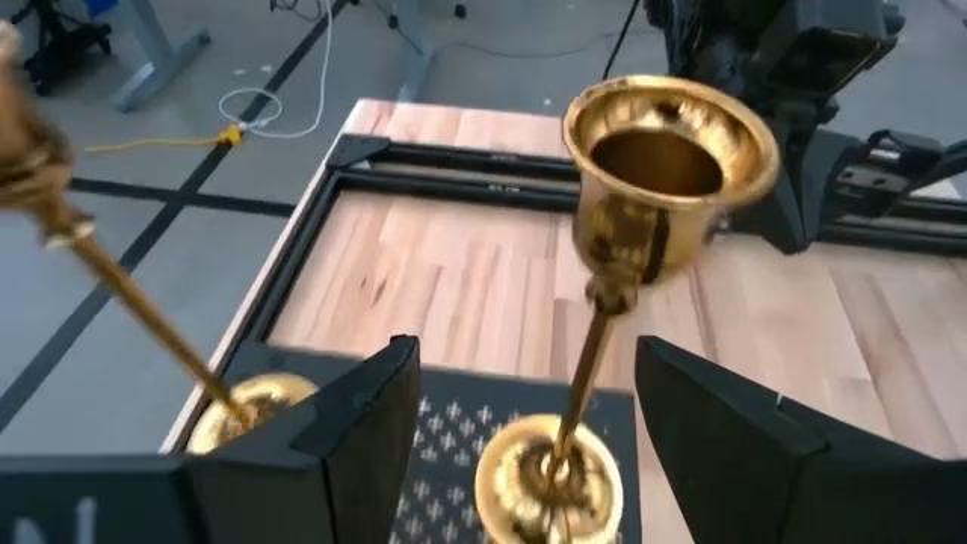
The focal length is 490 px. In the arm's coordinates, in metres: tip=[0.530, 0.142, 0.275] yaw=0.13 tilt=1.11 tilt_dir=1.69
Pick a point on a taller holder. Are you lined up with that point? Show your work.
Taller holder: pixel (123, 287)
Where the gripper would land if it went straight down: below the picture
Gap right in the picture ≈ -0.112 m
Gap up in the picture ≈ 0.031 m
Picture right, in the arm's axes = (cos(yaw), sin(yaw)) = (cos(0.13), sin(0.13)) = (0.992, 0.130)
Picture up, in the arm's axes = (-sin(yaw), cos(yaw)) = (-0.130, 0.992)
Move = gap right * picture right + gap up * picture up = -0.112 * (0.992, 0.130) + 0.031 * (-0.130, 0.992) = (-0.115, 0.016) m
Target = tip + move = (0.530, 0.142) + (-0.115, 0.016) = (0.415, 0.158) m
Length of the move = sqrt((-0.115)^2 + 0.016^2) = 0.116 m
Lined up (within 0.02 m)? 0.116 >= 0.02, so no
